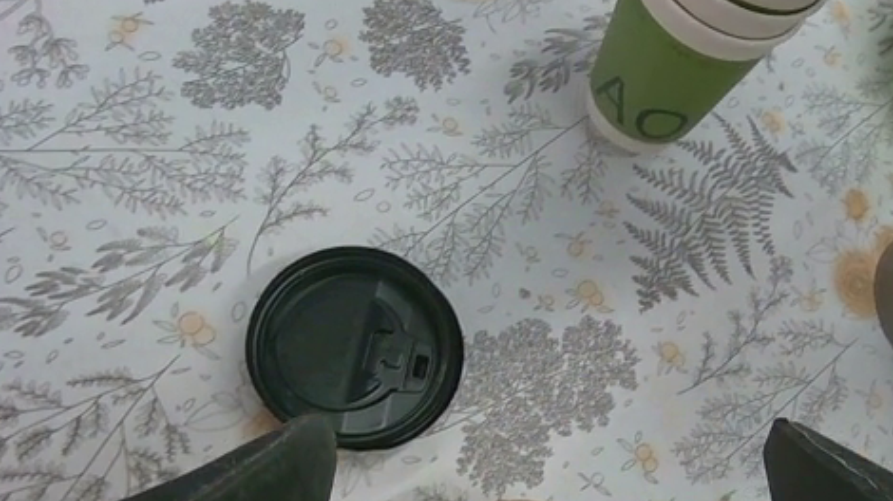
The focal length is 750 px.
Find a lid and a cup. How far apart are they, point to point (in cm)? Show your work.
Lid: at (354, 338), depth ≈ 35.0 cm
Cup: at (667, 65), depth ≈ 35.2 cm
Difference across the image ≈ 19.6 cm
Depth difference = 35.2 - 35.0 = 0.2 cm
Straight-line distance = sqrt(difference across the image^2 + depth difference^2) = sqrt(19.6^2 + 0.2^2) = 19.6 cm
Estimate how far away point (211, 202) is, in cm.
36.0
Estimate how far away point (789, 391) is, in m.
0.456
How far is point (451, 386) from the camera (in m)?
0.354
